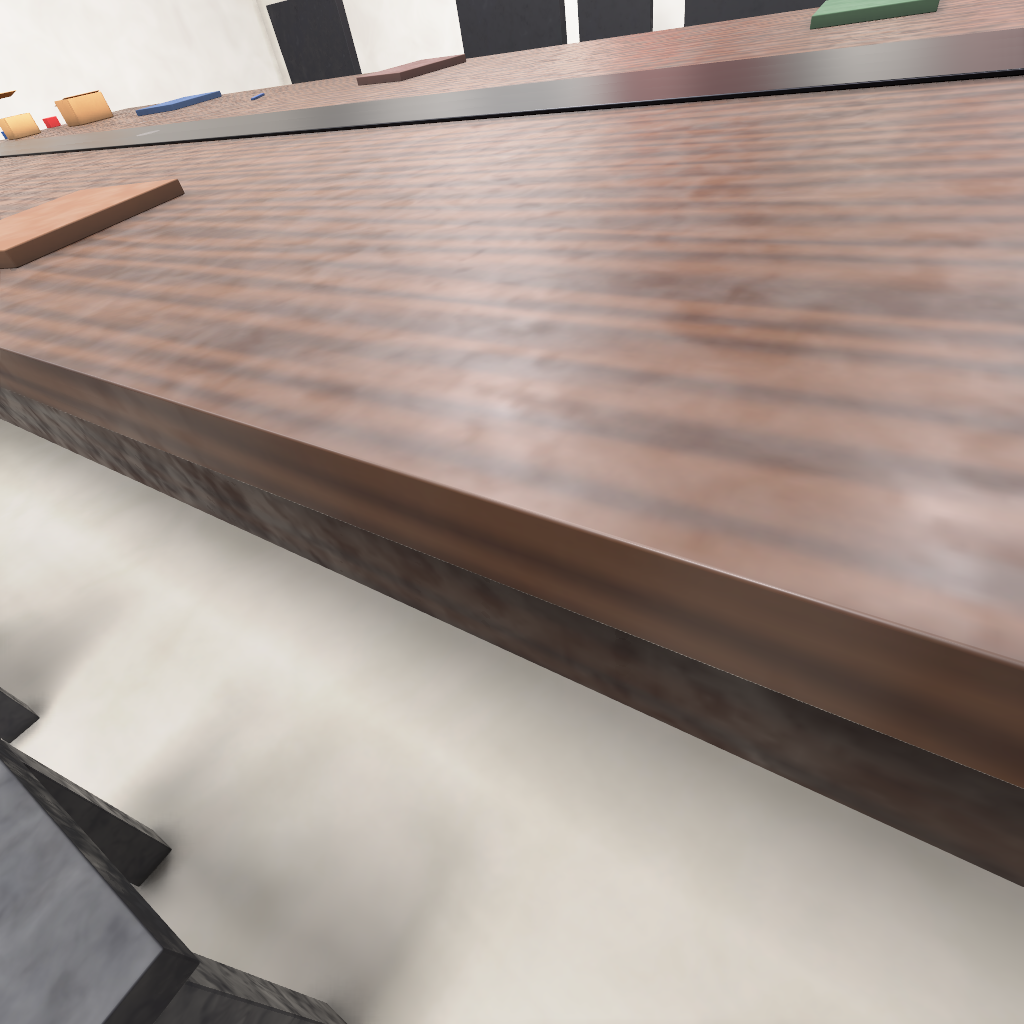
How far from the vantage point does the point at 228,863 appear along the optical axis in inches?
34.53

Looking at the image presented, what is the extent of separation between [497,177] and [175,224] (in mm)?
432

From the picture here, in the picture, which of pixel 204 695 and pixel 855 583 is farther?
pixel 204 695

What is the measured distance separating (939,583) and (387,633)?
3.527 feet

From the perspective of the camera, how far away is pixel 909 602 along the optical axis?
0.176m

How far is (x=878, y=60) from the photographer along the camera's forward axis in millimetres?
778

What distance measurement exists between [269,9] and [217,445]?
392.5 centimetres

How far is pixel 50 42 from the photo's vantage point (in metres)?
4.608

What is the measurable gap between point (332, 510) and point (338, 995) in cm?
75.7

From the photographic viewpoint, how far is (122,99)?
510.1cm

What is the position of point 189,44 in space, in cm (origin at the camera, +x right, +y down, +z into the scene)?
(-309.2, -448.2, 542.0)

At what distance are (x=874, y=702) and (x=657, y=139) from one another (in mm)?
700

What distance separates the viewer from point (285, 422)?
0.317m

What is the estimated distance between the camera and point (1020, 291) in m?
0.299

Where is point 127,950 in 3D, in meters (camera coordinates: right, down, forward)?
(-0.263, 0.300, 0.387)

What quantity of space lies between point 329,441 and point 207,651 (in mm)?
1103

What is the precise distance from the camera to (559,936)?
2.449ft

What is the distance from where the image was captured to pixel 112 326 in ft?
1.583

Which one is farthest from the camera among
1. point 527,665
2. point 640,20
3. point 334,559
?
point 640,20

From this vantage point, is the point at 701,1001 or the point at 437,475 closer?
the point at 437,475

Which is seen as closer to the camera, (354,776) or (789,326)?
(789,326)

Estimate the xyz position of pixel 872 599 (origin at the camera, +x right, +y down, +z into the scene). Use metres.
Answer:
(0.114, 0.028, 0.179)

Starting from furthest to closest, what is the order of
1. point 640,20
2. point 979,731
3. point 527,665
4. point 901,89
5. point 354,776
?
point 640,20, point 527,665, point 354,776, point 901,89, point 979,731
